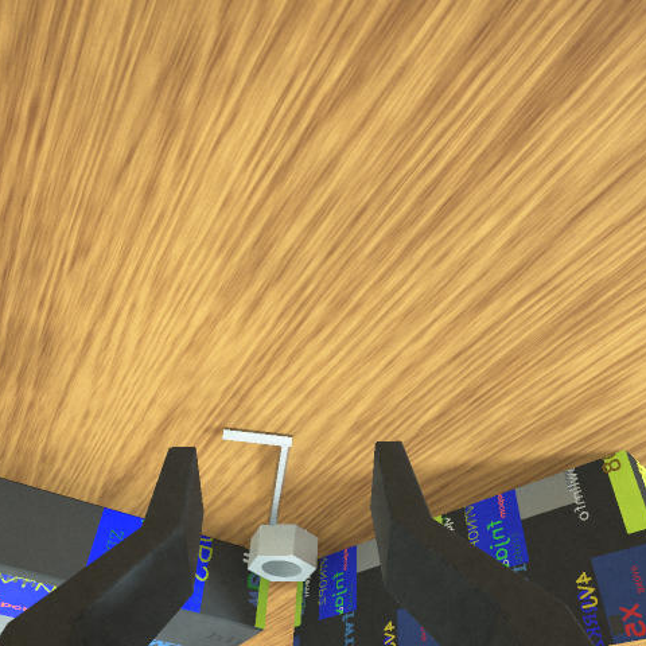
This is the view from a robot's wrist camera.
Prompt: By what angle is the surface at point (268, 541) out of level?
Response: 90°.

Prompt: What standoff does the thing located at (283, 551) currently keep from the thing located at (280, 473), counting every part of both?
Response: 0.5 cm.

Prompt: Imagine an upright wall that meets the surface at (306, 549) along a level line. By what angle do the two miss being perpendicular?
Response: 90°.

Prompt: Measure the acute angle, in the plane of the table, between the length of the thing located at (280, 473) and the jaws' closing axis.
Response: 84°.

